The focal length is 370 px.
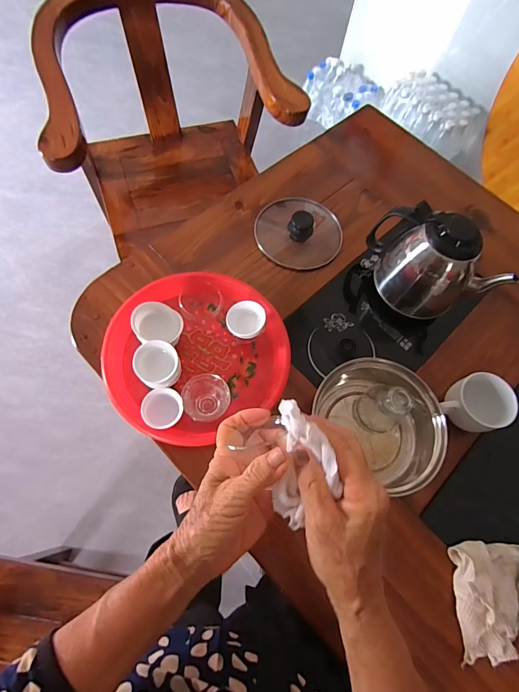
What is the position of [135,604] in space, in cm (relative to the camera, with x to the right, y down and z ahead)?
(-8.9, 18.5, 26.8)

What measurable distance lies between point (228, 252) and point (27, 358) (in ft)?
3.193

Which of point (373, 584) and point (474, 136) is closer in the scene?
point (373, 584)

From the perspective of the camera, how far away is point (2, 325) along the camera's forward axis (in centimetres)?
128.8

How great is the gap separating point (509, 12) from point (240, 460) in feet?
8.087

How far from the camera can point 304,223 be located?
2.042 ft

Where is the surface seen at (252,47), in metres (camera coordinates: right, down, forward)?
(-0.018, -0.736, 0.922)

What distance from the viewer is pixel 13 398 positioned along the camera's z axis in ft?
3.939

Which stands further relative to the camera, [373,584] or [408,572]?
[408,572]

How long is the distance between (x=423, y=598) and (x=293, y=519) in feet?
1.011

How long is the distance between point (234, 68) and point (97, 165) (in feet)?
3.510

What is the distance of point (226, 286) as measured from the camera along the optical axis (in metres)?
0.565

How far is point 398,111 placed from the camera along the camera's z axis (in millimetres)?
1431

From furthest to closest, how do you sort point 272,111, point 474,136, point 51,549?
point 474,136 → point 51,549 → point 272,111

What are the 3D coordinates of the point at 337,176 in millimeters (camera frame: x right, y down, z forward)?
(148, -320, 707)

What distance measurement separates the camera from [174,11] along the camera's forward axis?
2.003 m

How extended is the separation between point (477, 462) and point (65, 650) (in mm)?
526

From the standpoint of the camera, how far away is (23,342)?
4.170ft

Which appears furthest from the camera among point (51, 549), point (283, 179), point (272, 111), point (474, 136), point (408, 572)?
point (474, 136)

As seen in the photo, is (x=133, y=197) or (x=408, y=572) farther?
(x=133, y=197)

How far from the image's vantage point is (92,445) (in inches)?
46.43

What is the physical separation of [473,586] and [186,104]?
1961mm

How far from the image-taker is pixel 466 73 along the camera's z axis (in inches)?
62.03
